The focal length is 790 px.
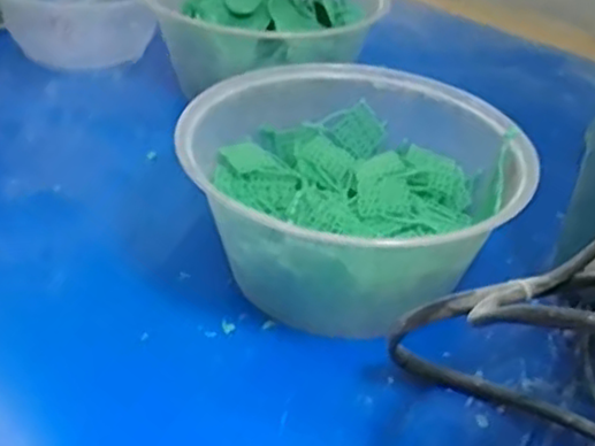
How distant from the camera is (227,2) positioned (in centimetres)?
53.4

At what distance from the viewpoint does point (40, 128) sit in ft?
1.706

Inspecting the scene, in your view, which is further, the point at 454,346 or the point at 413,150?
the point at 413,150

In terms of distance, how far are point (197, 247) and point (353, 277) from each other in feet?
0.367

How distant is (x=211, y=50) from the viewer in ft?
1.709

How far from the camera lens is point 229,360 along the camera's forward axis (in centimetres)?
36.0

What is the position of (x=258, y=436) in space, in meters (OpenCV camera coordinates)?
(-0.016, 0.087, 0.325)

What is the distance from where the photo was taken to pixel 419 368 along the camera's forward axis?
35.0 centimetres

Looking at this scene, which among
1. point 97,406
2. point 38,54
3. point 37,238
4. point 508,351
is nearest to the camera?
point 97,406

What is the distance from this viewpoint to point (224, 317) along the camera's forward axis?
0.380 m

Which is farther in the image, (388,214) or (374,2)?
(374,2)

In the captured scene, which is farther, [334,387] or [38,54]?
[38,54]

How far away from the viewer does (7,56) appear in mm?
594

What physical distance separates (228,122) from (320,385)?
14.8 cm

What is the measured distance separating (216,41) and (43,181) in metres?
0.143

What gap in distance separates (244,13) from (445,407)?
12.17 inches

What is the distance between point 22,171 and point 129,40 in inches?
6.92

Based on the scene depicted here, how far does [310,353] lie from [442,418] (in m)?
0.067

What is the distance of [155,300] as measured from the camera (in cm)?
38.8

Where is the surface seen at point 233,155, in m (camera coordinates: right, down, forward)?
(-0.033, -0.034, 0.404)

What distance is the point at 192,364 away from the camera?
1.164 ft

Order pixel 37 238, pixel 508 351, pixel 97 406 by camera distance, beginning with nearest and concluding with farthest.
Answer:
pixel 97 406 < pixel 508 351 < pixel 37 238

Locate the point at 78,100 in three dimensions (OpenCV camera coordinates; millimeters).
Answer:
(-151, -84, 553)
